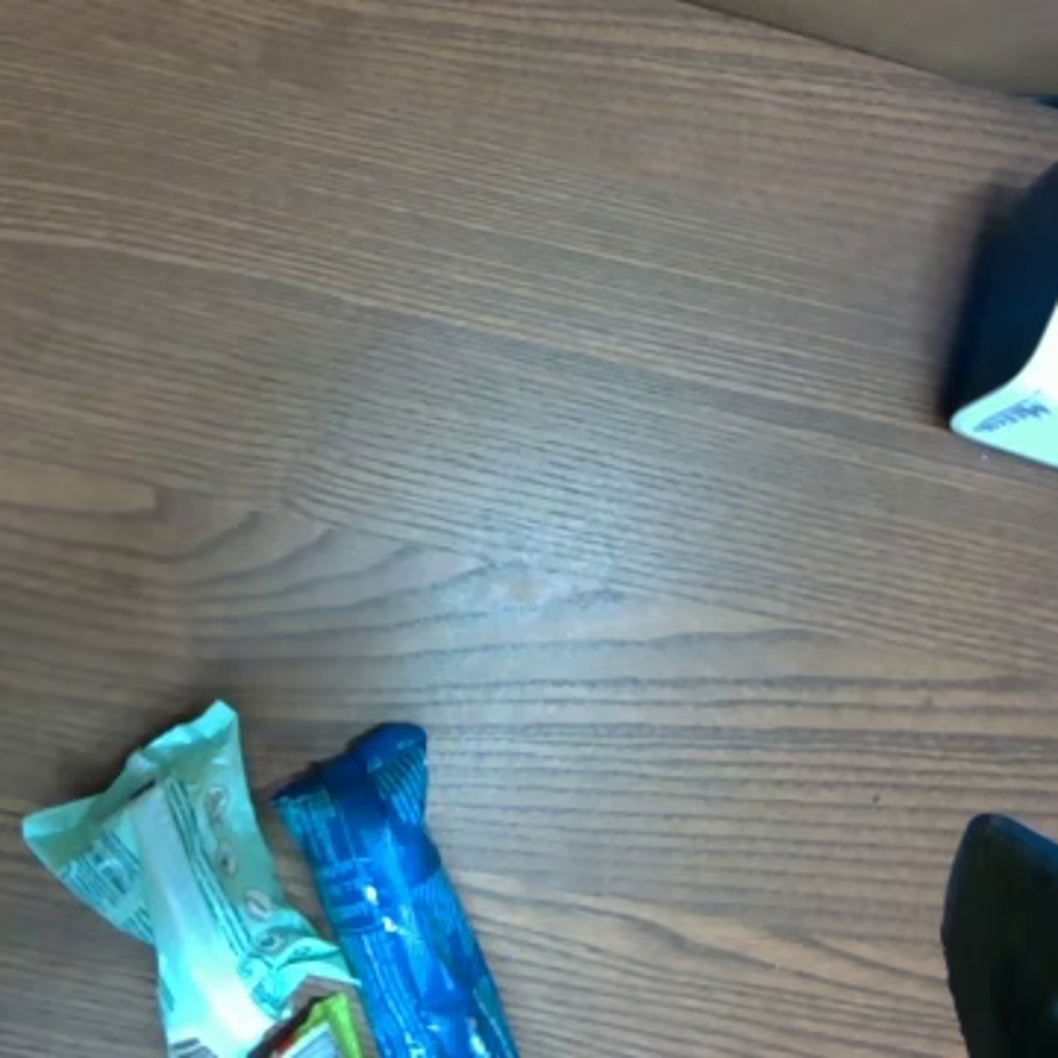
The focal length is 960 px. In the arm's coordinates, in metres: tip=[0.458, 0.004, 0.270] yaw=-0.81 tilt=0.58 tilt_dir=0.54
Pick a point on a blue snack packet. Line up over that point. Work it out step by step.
Blue snack packet: pixel (351, 806)
Spot straight below the gripper: (324, 694)
Gap right in the picture ≈ 0.009 m
Gap up in the picture ≈ -0.037 m
Picture right, in the arm's axes = (cos(yaw), sin(yaw)) = (cos(-0.81), sin(-0.81)) = (0.689, -0.724)
Picture up, in the arm's axes = (-sin(yaw), cos(yaw)) = (0.724, 0.689)
Move = gap right × picture right + gap up × picture up = 0.009 × (0.689, -0.724) + (-0.037) × (0.724, 0.689) = (-0.021, -0.032) m
Target = tip + move = (0.458, 0.004) + (-0.021, -0.032) = (0.437, -0.028) m
Length of the move = √((-0.021)² + (-0.032)²) = 0.038 m
Already lined up (within 0.02 m)? 0.038 ≥ 0.02, so no
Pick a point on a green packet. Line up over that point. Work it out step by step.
Green packet: pixel (154, 850)
Spot straight below the gripper: (324, 694)
Gap right in the picture ≈ -0.056 m
Gap up in the picture ≈ -0.049 m
Picture right, in the arm's axes = (cos(yaw), sin(yaw)) = (cos(-0.81), sin(-0.81)) = (0.689, -0.724)
Picture up, in the arm's axes = (-sin(yaw), cos(yaw)) = (0.724, 0.689)
Move = gap right × picture right + gap up × picture up = -0.056 × (0.689, -0.724) + (-0.049) × (0.724, 0.689) = (-0.074, 0.007) m
Target = tip + move = (0.458, 0.004) + (-0.074, 0.007) = (0.384, 0.011) m
Length of the move = √((-0.074)² + 0.007²) = 0.074 m
Already lined up (within 0.02 m)? 0.074 ≥ 0.02, so no
